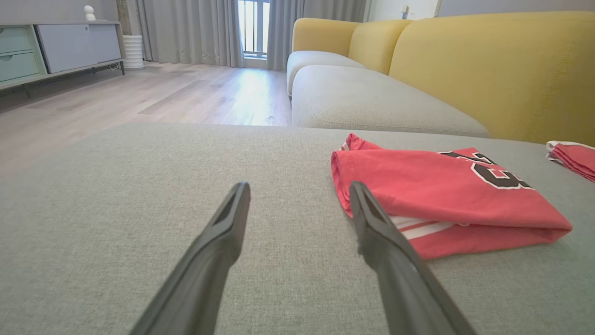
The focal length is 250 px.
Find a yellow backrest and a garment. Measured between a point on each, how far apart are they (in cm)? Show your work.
Yellow backrest: at (526, 69), depth ≈ 66.5 cm
Garment: at (462, 206), depth ≈ 23.2 cm
Offset in the image plane ≈ 56.8 cm
Depth offset = 66.5 − 23.2 = 43.3 cm
Total distance = √(offset in the image plane² + depth offset²) = √(56.8² + 43.3²) = 71.4 cm
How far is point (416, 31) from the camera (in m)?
1.313
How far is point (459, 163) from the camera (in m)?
0.276
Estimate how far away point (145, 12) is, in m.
3.156
